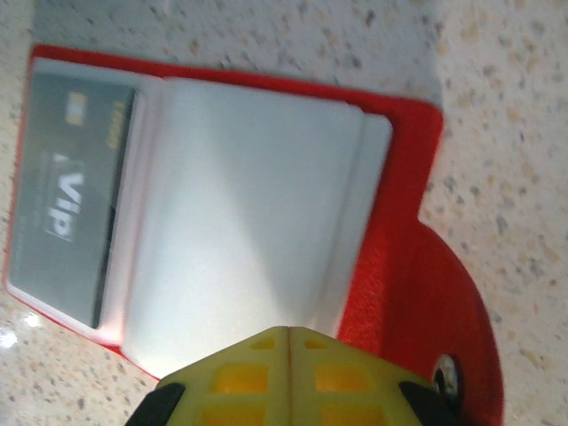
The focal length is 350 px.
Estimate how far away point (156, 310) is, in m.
0.113
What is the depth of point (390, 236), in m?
0.090
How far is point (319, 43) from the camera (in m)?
0.097
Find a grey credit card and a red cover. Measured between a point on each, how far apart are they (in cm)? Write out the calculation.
Grey credit card: at (77, 120), depth: about 12.2 cm
Red cover: at (414, 310), depth: about 8.6 cm
Difference across the image: about 12.1 cm
Depth difference = 12.2 - 8.6 = 3.6 cm
Distance = sqrt(difference across the image^2 + depth difference^2) = sqrt(12.1^2 + 3.6^2) = 12.6 cm
